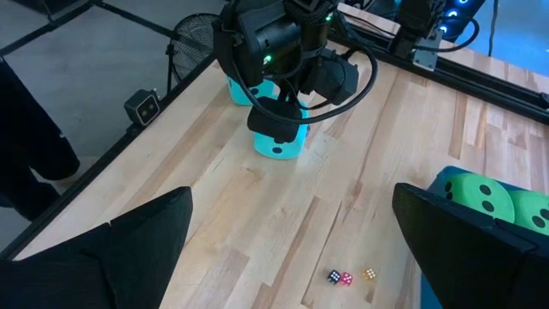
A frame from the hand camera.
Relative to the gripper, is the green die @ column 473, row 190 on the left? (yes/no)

no

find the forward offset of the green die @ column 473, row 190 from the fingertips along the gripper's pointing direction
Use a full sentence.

Along the tool axis, the green die @ column 473, row 190 sits beyond the tool tip by 10.2 inches.

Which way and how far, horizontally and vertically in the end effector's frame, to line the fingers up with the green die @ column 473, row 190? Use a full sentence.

To line the gripper up with the green die @ column 473, row 190 in its own frame, it should move 11.0 inches to the right and 5.3 inches down.

